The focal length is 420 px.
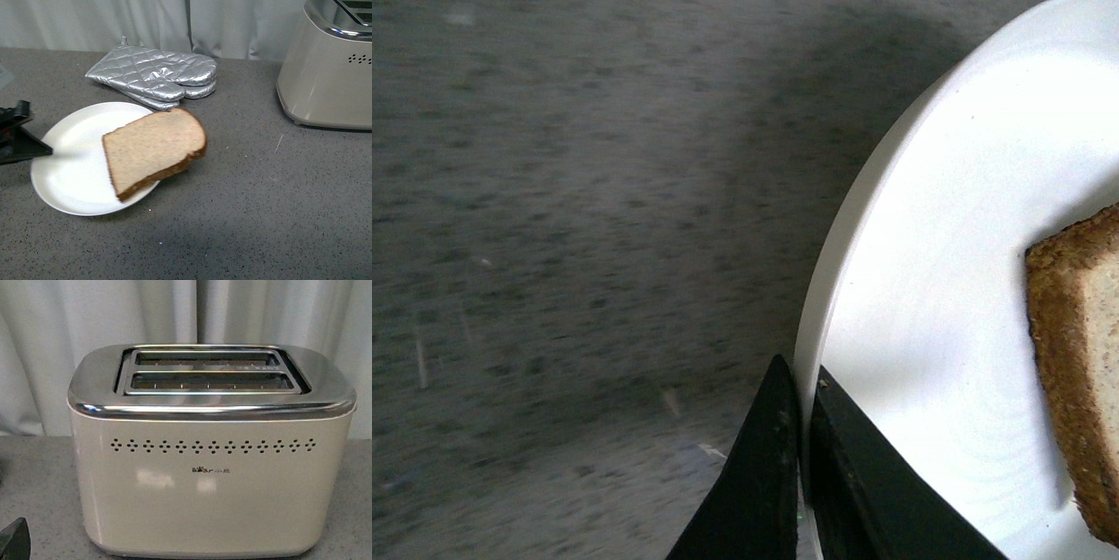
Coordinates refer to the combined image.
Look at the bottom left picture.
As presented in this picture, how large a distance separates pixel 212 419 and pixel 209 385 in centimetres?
6.2

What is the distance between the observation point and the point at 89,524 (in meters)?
0.415

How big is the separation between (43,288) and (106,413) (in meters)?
0.289

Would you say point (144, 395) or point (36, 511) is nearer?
point (144, 395)

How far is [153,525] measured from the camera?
0.395 m

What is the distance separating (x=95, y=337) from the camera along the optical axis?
0.552 m

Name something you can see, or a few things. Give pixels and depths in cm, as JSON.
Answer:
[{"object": "toaster", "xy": [211, 461], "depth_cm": 35.8}]

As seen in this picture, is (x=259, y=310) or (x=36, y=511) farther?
(x=259, y=310)

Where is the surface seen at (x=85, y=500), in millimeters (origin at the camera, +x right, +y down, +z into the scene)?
(-98, 78, 401)

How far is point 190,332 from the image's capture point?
576mm

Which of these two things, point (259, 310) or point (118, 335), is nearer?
point (118, 335)

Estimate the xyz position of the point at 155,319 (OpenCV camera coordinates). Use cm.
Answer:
(-4.2, -13.5, 57.5)

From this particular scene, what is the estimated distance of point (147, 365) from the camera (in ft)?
1.348

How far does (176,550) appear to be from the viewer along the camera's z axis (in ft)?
1.345

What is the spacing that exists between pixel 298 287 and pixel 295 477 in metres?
0.297

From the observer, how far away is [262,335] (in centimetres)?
61.8

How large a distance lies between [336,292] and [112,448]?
0.391 metres

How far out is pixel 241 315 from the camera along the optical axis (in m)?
0.592
